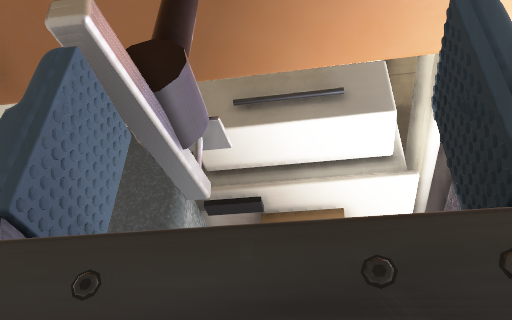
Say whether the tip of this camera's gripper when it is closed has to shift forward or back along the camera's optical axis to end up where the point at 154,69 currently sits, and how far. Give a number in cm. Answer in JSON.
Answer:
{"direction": "forward", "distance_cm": 7.6}

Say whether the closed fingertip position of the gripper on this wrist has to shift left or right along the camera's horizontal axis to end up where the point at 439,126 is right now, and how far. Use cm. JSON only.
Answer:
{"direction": "right", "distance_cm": 4.9}

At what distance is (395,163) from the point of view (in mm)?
1120

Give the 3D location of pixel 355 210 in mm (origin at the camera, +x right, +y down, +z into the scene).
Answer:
(262, 133, 1195)

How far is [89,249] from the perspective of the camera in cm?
7.3

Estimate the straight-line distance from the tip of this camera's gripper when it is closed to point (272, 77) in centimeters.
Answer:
102.6

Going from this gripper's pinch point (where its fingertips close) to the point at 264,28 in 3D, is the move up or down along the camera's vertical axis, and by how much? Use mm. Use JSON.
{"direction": "up", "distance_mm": 114}

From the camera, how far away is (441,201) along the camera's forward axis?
1533 mm

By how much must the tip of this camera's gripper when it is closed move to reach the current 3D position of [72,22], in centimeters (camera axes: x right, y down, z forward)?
(-6.1, -2.0, 1.5)

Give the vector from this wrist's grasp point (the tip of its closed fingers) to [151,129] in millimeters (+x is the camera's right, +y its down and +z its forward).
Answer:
(-48, 10, 72)

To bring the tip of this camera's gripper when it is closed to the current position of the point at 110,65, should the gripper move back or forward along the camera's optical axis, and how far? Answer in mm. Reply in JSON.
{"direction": "forward", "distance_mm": 33}

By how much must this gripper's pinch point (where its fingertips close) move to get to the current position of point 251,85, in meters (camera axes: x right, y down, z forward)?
(-0.013, -0.162, 1.004)

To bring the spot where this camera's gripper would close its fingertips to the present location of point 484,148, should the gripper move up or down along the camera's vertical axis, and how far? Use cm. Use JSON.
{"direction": "down", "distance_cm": 2.2}

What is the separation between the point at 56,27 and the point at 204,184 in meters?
0.13

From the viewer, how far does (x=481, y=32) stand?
0.318 feet

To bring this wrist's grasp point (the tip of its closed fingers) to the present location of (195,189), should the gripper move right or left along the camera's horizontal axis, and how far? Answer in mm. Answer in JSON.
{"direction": "left", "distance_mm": 37}

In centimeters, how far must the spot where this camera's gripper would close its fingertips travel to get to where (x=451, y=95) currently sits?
5.0

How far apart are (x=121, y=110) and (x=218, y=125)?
0.301 feet

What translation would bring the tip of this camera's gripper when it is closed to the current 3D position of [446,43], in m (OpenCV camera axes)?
(0.044, -0.005, -0.018)
